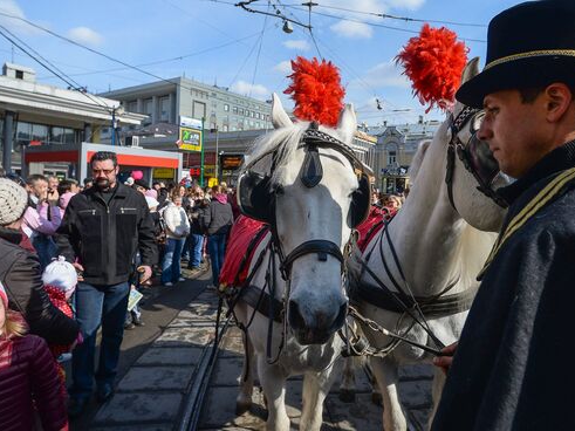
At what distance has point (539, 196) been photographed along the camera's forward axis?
829 mm

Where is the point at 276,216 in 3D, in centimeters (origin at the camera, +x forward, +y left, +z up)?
(200, 5, 0)

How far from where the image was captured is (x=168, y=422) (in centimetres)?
331

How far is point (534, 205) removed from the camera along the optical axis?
2.70 ft

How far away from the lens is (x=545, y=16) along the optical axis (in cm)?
97

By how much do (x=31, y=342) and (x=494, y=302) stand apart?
2139 mm

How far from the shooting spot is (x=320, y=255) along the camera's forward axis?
5.74 feet

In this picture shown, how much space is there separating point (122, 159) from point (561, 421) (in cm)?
1734

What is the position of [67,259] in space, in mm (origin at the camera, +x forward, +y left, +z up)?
(3935, 2082, -416)

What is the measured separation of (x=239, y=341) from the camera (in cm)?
525

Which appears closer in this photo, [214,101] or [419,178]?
[419,178]

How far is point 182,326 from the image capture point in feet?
19.1

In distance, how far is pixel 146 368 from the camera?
4.35 meters

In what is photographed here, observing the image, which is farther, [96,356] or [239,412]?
[96,356]

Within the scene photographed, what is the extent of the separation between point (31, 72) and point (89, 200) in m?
26.3

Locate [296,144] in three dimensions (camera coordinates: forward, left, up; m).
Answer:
(2.04, -0.04, 0.34)

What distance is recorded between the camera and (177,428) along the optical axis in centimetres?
320

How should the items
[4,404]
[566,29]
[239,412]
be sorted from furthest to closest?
[239,412]
[4,404]
[566,29]

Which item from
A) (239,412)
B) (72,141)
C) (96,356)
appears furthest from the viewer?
(72,141)

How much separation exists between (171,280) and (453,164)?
7.21 m

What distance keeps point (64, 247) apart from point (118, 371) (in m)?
1.39

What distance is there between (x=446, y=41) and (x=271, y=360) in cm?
228

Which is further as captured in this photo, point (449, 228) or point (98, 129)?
point (98, 129)
